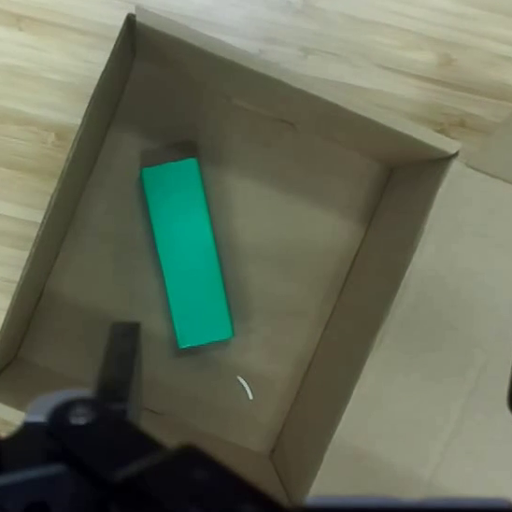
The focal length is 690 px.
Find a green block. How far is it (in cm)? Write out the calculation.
Location: (172, 180)
Opposite edges: (168, 163), (205, 343)
Span in the image = √((205 − 168)² + (343 − 163)²) = 184 px
True span ≈ 8.9 cm
Depth = focal length × true span ÷ span in the image = 690 × 8.9 ÷ 184 = 33.4 cm
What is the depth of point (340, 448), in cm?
29.1
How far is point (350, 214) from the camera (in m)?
0.352
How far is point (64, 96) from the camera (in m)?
0.338
